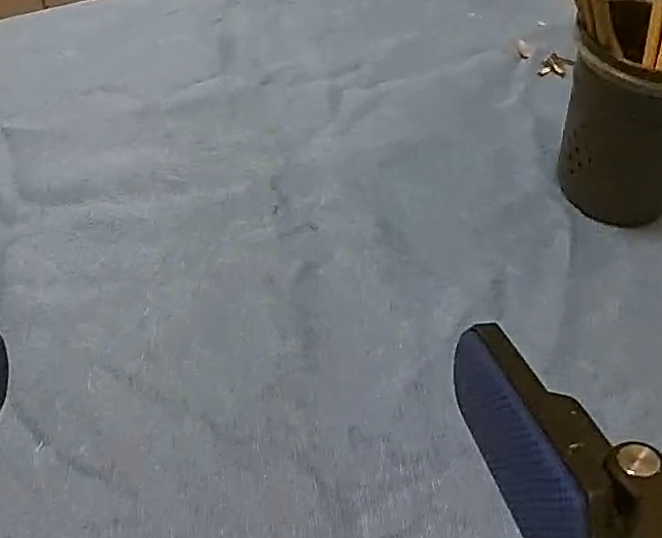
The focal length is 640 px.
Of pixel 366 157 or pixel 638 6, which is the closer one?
pixel 638 6

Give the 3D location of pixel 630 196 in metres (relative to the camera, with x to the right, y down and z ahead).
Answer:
(0.162, -0.032, 0.313)

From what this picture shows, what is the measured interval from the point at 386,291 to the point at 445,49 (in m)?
0.24

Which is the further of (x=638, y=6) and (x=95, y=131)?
(x=95, y=131)

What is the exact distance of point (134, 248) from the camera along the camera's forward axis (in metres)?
0.34

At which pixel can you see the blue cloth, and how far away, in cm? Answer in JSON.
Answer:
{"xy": [206, 175], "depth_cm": 37.4}

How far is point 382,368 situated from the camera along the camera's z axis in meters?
0.28

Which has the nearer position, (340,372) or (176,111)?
(340,372)

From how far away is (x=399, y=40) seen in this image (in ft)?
1.54

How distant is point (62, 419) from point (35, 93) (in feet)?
1.01

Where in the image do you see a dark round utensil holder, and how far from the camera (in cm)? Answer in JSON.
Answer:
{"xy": [636, 134], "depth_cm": 28.4}

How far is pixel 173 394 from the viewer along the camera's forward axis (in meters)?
0.28

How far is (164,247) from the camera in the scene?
336mm

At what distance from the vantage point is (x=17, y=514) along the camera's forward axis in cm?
23.2

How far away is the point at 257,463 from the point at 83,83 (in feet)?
1.14

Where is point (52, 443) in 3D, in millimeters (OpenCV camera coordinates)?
(-120, 82, 257)

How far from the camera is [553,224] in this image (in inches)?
13.17

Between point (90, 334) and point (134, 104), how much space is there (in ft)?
0.68

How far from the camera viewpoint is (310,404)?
0.890 ft
